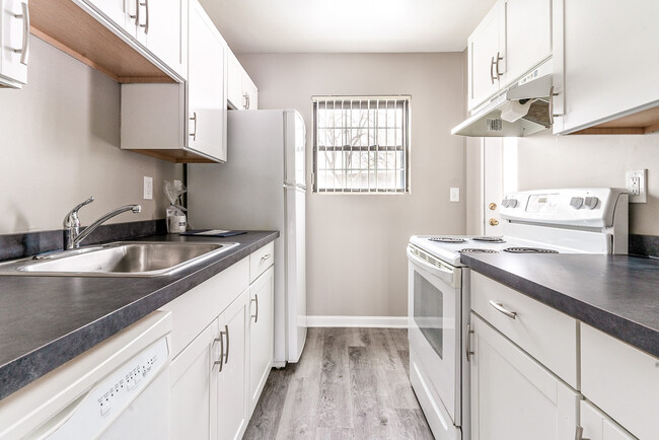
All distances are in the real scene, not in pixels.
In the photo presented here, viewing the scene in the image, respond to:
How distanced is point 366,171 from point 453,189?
2.55 ft

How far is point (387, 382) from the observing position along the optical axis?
2203 mm

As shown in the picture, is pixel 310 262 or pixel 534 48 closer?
pixel 534 48

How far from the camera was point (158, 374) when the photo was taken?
708mm

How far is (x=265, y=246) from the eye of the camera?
6.71ft

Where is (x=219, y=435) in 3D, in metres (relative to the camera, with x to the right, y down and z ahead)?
(-0.38, 0.75, 1.26)

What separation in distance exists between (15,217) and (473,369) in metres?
1.65

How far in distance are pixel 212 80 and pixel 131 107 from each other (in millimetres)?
489

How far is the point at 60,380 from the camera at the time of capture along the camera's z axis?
1.55 ft

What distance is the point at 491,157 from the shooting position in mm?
2725

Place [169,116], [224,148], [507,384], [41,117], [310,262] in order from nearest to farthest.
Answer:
1. [507,384]
2. [41,117]
3. [169,116]
4. [224,148]
5. [310,262]

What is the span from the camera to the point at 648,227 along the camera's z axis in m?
1.27

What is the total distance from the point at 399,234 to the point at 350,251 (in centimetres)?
46

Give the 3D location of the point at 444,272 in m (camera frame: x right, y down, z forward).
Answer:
(0.46, 0.21, 1.43)

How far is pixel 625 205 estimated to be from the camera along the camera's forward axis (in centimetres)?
131

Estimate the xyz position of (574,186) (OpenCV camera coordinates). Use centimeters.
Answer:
(112, -16, 165)

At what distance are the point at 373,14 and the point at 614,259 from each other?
2154mm

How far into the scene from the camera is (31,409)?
16.6 inches

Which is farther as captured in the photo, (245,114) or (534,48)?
(245,114)

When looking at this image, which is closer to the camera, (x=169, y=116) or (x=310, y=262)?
(x=169, y=116)

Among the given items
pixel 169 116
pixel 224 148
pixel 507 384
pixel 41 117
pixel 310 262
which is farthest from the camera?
pixel 310 262

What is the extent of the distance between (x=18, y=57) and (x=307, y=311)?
272cm

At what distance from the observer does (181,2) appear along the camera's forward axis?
5.33 ft
